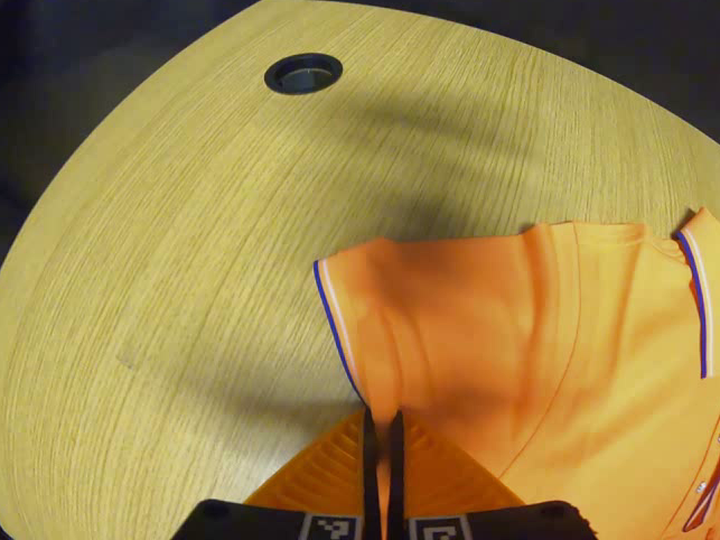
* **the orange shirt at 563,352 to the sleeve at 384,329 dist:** 3.5 in.
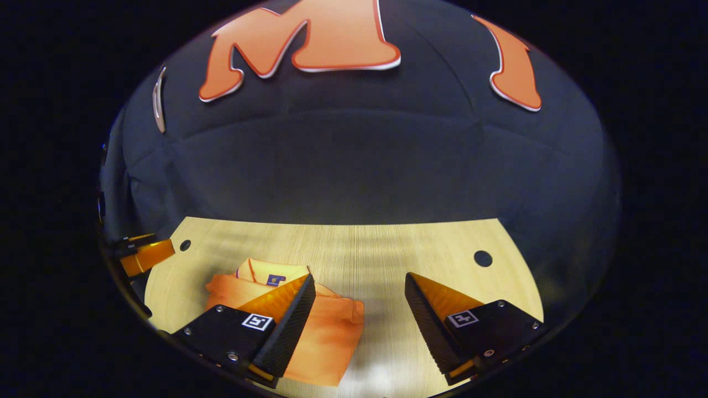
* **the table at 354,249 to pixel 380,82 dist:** 13.9 in.
